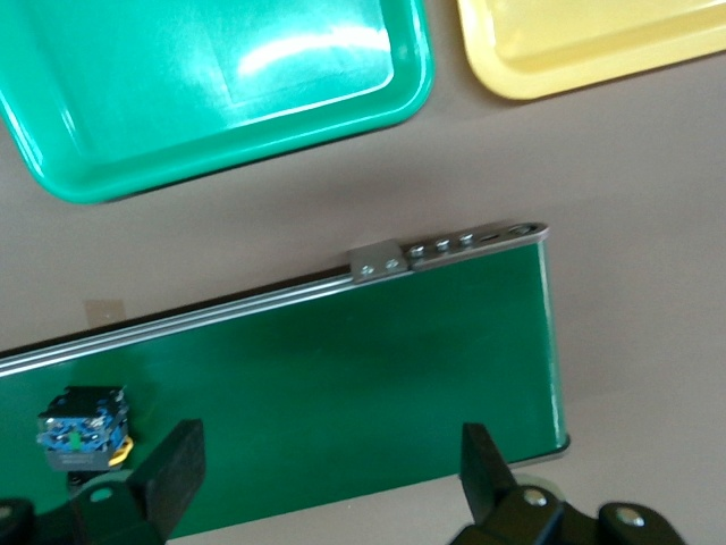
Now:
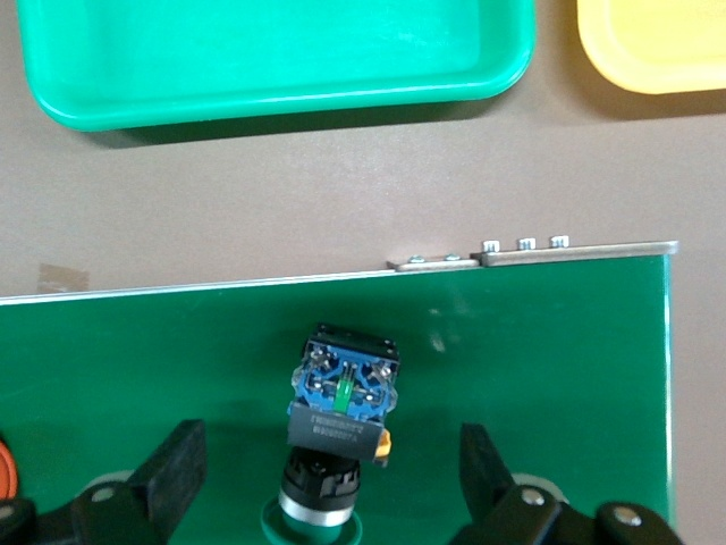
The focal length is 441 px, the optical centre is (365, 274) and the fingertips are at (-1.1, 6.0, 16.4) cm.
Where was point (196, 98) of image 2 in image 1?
[168, 158]
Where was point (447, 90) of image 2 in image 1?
[369, 120]
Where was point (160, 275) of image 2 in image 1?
[180, 292]
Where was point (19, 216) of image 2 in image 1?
[56, 268]
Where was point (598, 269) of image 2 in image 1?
[494, 262]
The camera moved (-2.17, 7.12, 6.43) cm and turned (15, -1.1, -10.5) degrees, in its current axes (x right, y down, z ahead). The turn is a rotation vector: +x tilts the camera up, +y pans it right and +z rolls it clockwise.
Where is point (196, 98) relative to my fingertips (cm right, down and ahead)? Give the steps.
Match in image 1: (168, 158)
Lens distortion: small
With the camera's turn undone = (168, 158) rotated by (-15, 1.1, 10.5) degrees = (199, 245)
Shift in y = 245 − 98 = 147 px
Pixels from centre = 245 − 274 = -29 px
Depth = (focal length × move down − pixels from centre × move ahead) / shift = (441 × 7.12 − (-29) × 6.43) / 147 = (3139.92 − (-186.47)) / 147 = 3326.39 / 147 = 22.6 cm
Right of the camera ≈ -8.8 cm
Down from the camera ≈ -9.2 cm
From the fingertips = (right, down, depth) − fingertips = (-8.8, -9.2, 22.6) − (-1.1, 6.0, 16.4) = (-7.7, -15.2, 6.2) cm
Between the fingers? no
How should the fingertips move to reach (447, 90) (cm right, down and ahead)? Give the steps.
Match in image 1: (369, 120)
Lens distortion: small
With the camera's turn undone = (369, 120) rotated by (-15, 1.1, 10.5) degrees = (393, 244)
Shift in y = 244 − 90 = 154 px
Pixels from centre = 244 − 274 = -30 px
Depth = (focal length × move down − pixels from centre × move ahead) / shift = (441 × 7.12 − (-30) × 6.43) / 154 = (3139.92 − (-192.9)) / 154 = 3332.82 / 154 = 21.6 cm
Right of the camera = (x − centre x) × depth / focal length = (447 − 365) × 21.6 / 441 = 4.0 cm
Down from the camera = (y − centre y) × depth / focal length = (90 − 274) × 21.6 / 441 = -9.0 cm
From the fingertips = (right, down, depth) − fingertips = (4.0, -9.0, 21.6) − (-1.1, 6.0, 16.4) = (5.1, -15.0, 5.2) cm
Between the fingers? no
